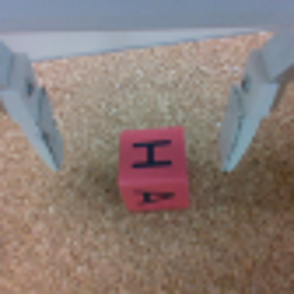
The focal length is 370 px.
**Would a 50 mm slot accommodate the pink block widthwise?**
yep

**Quick one: depth of the pink block? Tell me briefly.**
184 mm from the camera.

